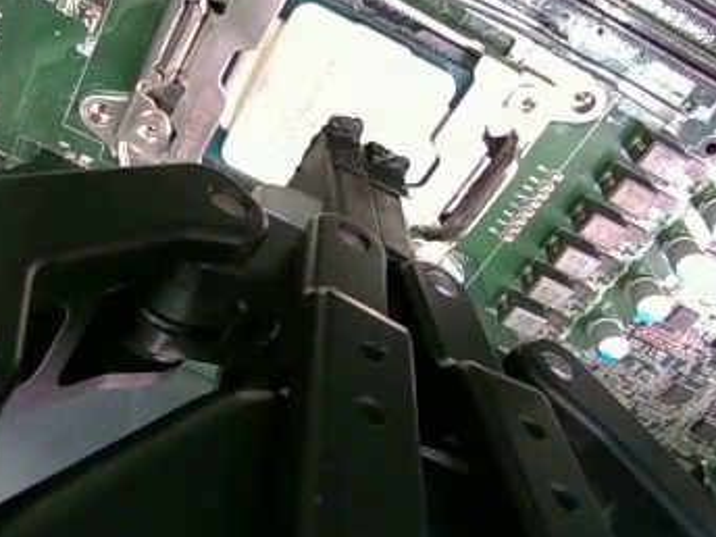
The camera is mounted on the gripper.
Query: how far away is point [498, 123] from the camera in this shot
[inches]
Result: about 7.3 in
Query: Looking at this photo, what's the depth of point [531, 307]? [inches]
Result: about 8.3 in
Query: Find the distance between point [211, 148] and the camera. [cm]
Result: about 18.7 cm
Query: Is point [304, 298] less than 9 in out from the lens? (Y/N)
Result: Y
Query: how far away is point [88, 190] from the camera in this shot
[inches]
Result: about 3.8 in
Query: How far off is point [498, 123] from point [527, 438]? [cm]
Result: about 10.7 cm
